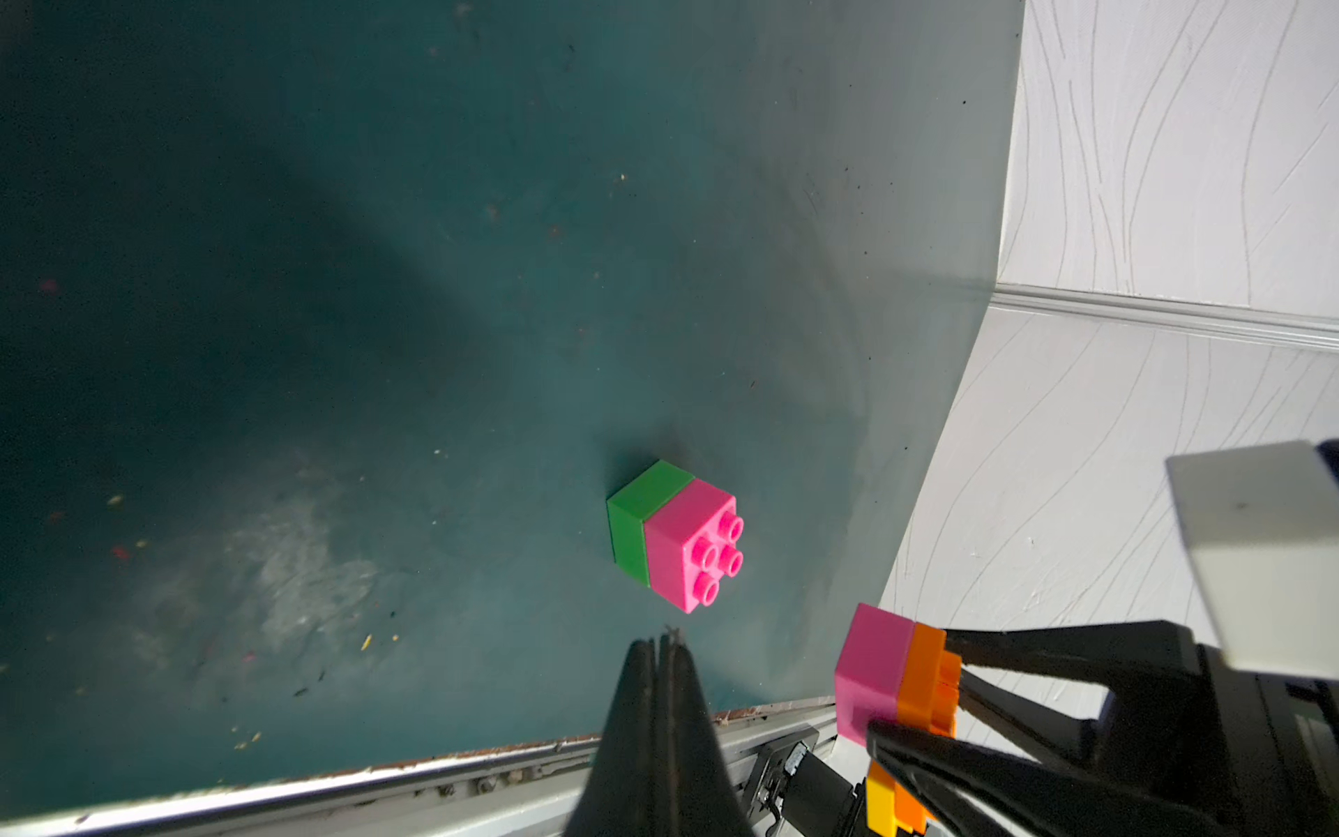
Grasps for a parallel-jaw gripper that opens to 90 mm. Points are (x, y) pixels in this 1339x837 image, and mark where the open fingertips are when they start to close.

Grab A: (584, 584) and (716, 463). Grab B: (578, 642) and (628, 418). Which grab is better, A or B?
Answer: A

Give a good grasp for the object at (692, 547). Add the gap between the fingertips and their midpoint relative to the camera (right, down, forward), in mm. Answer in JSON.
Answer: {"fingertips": [[584, 575], [713, 480]], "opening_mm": 75, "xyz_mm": [-2, 43, 184]}

